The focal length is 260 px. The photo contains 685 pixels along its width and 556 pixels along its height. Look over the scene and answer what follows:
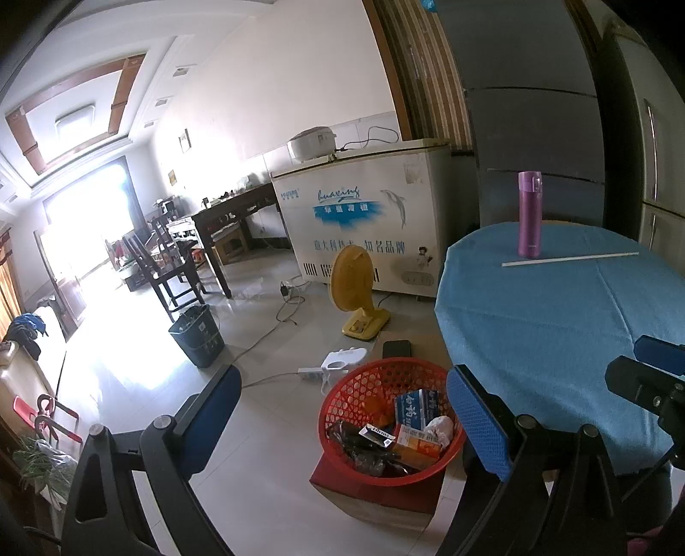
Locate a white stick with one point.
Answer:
(569, 258)

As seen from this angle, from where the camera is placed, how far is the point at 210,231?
2.172 metres

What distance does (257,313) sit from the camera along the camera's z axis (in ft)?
6.056

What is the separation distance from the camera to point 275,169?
241.6 cm

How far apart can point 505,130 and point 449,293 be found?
0.758 metres

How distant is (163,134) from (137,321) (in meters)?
3.694

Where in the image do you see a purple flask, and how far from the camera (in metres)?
(530, 213), 0.488 metres

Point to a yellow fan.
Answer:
[352,291]

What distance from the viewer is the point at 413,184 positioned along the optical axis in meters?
1.121

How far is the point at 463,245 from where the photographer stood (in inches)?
26.42

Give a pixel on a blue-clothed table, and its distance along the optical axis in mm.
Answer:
(556,342), 314 mm

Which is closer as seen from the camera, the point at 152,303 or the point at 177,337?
the point at 177,337

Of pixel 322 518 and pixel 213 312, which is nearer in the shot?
pixel 322 518

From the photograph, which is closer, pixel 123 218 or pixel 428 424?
pixel 428 424

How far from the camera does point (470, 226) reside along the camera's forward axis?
1.558m

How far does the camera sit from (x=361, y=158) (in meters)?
1.184

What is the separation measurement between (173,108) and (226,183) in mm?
2094

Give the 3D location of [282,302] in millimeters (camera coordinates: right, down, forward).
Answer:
(-438, 67, 1894)

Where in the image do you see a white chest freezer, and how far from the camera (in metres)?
(364, 223), 1.394 metres

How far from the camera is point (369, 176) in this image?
1.223m

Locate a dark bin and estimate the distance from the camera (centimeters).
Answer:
(197,336), 133.3 centimeters

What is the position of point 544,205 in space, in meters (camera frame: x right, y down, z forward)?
(0.793, -0.344, 0.763)

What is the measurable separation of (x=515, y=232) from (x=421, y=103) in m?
1.315
